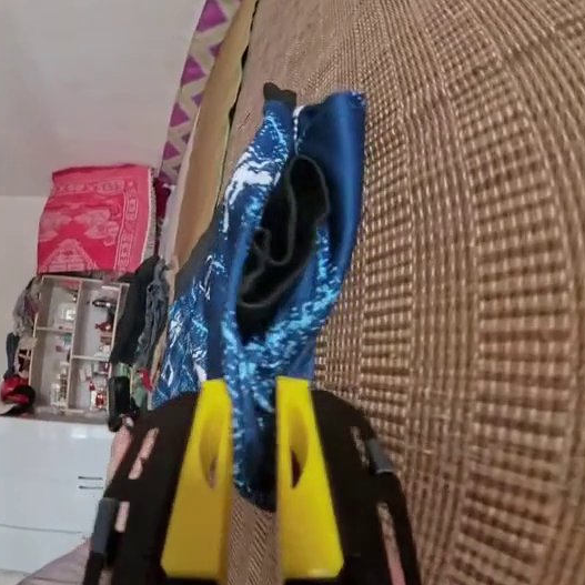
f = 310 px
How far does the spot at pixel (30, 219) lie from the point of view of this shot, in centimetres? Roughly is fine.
300
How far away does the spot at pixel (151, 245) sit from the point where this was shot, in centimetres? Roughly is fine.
293
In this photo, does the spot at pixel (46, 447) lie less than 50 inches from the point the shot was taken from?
no
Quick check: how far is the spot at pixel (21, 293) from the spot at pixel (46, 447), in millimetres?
1726
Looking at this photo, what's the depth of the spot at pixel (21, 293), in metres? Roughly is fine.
2.66
